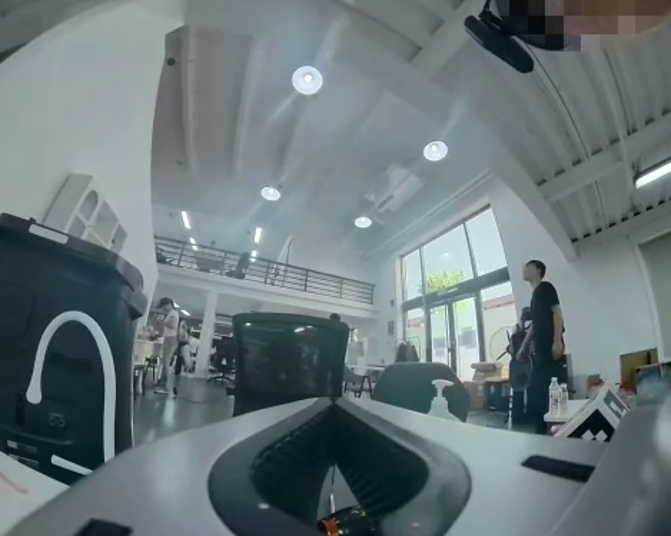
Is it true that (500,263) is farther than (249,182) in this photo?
No

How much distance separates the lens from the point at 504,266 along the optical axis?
386.2 cm

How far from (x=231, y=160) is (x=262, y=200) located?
1410 millimetres

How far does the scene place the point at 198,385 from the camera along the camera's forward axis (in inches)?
141.80

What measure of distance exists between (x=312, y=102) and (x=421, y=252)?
4874 millimetres

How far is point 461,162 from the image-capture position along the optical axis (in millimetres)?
4266

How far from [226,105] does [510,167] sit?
214.43 inches

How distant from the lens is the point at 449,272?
5.220 metres

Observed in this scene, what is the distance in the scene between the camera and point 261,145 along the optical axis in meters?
4.879

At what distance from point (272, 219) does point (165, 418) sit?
5702 millimetres

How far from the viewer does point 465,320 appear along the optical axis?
4518mm

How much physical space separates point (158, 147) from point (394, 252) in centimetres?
764.8

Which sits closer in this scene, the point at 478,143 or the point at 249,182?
the point at 478,143

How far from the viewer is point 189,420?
6.106 ft

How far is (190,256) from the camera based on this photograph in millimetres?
5316

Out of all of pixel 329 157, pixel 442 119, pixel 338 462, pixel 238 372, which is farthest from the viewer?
pixel 329 157

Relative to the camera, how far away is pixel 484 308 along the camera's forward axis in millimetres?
4172

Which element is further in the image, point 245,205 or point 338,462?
point 245,205

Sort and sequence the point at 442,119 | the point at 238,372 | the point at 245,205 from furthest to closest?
the point at 245,205 → the point at 442,119 → the point at 238,372

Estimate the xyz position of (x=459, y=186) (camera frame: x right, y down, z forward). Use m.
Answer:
(2.982, -2.028, 4.687)

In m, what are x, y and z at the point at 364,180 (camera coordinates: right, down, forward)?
(0.748, -2.324, 5.540)

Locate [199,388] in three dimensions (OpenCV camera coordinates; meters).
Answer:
(-2.680, 2.293, 3.405)

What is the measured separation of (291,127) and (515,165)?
457.8 cm
